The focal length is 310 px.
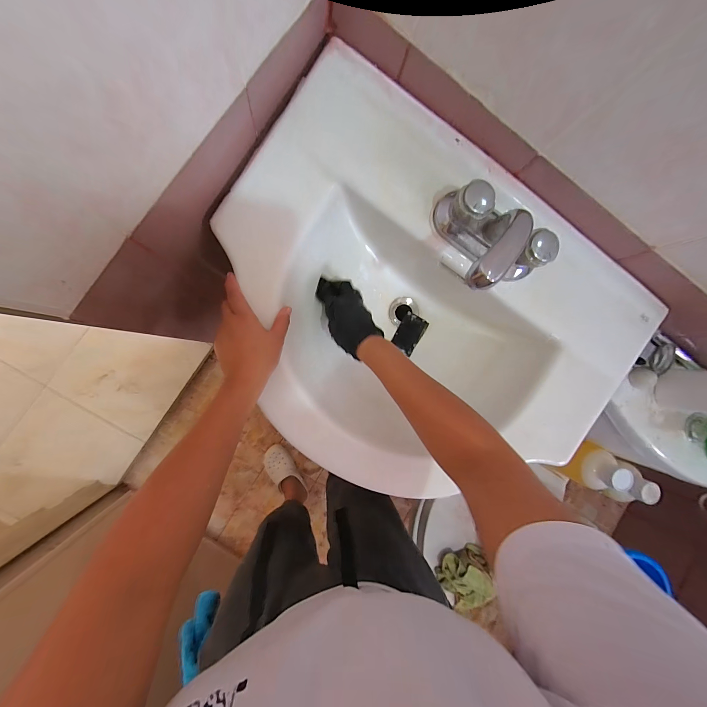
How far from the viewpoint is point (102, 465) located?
1014 mm

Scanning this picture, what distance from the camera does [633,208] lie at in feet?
1.240

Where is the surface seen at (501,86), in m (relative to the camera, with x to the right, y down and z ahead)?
(0.164, -0.296, 0.339)

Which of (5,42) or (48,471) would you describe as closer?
(5,42)

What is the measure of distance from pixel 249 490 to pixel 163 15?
1.242m

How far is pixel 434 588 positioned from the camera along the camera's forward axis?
1.648ft

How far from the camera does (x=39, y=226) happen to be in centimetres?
22.3

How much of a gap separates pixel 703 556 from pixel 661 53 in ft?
4.804

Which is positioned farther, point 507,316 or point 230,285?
point 507,316

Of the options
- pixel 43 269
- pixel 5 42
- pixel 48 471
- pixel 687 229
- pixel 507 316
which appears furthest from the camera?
pixel 48 471

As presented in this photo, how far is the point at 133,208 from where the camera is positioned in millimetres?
288

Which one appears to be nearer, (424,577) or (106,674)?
(106,674)

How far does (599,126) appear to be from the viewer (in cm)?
31.8

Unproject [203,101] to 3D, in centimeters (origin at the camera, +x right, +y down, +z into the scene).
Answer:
(-13.9, -23.4, 28.5)

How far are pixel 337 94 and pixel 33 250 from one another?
0.373 m

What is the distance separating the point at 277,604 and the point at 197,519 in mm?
245

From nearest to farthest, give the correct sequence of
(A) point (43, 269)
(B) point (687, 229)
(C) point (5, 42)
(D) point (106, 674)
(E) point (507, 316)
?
1. (C) point (5, 42)
2. (D) point (106, 674)
3. (A) point (43, 269)
4. (B) point (687, 229)
5. (E) point (507, 316)

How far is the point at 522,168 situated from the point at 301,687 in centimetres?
56.4

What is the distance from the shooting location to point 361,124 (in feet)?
1.317

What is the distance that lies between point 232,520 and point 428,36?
53.12 inches

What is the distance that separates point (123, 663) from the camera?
203 millimetres

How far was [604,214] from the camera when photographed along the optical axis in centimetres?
41.7

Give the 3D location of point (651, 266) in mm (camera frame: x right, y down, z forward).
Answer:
(408, -119, 420)
